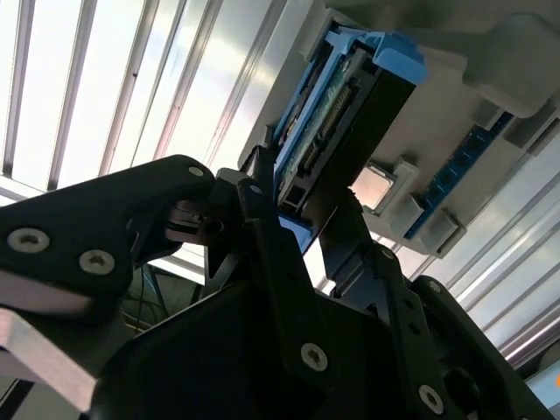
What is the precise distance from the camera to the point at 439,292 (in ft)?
0.368

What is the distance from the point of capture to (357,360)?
0.078m

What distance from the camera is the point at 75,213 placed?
7.3 cm

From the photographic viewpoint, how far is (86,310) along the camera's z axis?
61 mm

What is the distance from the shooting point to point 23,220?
65 mm

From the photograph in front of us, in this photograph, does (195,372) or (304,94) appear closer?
(195,372)

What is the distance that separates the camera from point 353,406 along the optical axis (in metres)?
0.067

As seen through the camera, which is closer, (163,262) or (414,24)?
(414,24)

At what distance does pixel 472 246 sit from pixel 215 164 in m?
0.262

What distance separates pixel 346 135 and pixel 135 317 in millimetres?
1643

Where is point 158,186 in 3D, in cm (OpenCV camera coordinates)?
(-3.2, -0.6, 9.2)

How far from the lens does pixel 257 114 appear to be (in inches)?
11.11

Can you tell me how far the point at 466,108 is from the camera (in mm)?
268

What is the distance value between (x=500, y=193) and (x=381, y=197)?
0.115 m

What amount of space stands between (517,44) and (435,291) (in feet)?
0.302

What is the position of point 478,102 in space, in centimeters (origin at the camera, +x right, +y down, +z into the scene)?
(15.4, -8.1, 26.5)

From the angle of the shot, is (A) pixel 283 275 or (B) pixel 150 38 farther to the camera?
(B) pixel 150 38

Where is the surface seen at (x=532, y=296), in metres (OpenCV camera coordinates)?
(0.275, 0.095, 0.371)

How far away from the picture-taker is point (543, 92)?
0.128 m

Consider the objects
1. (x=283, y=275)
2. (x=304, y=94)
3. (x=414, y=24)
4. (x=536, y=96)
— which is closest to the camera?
(x=283, y=275)

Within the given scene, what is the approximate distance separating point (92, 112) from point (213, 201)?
23.8 centimetres

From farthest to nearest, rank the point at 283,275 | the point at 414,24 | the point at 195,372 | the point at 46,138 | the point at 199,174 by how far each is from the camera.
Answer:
the point at 46,138 → the point at 414,24 → the point at 199,174 → the point at 283,275 → the point at 195,372
